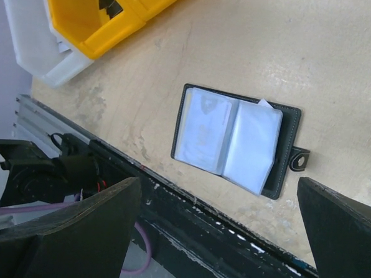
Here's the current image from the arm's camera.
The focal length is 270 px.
The distance from the fingertips to the open card holder seen at 234,140 is 172 mm.
